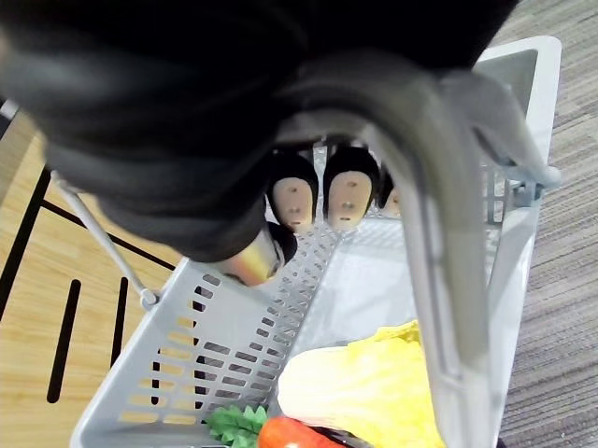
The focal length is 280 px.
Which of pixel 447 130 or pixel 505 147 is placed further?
pixel 505 147

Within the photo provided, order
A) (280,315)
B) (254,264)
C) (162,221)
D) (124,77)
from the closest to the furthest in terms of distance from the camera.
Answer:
(124,77) → (162,221) → (254,264) → (280,315)

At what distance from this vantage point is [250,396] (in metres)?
0.306

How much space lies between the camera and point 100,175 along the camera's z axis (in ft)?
0.186

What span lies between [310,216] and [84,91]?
0.254 feet

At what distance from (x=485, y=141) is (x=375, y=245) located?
0.311 meters

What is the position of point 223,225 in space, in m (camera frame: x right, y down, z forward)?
(-0.018, -0.003, 0.075)

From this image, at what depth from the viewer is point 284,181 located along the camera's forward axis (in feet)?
0.312

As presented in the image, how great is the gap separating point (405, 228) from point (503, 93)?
3.8 centimetres

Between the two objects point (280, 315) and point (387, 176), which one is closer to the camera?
point (387, 176)

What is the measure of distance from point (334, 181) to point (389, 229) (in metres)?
0.303

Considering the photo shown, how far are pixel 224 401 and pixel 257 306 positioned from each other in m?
0.105

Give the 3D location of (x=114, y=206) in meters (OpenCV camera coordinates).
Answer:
(-0.041, -0.007, 0.065)

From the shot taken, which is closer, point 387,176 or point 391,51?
point 391,51

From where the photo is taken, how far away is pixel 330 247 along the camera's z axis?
383mm

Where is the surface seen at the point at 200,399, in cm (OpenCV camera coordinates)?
(-8.8, 15.9, 27.2)

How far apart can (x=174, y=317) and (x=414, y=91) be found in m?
0.248

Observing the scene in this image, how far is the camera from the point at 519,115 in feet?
0.247

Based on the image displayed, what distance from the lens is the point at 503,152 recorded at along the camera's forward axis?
83 millimetres

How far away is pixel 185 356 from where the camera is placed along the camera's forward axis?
25.4 centimetres

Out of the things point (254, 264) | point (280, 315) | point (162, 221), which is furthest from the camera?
point (280, 315)

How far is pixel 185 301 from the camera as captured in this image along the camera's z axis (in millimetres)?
247

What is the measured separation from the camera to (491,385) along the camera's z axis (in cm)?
7.9
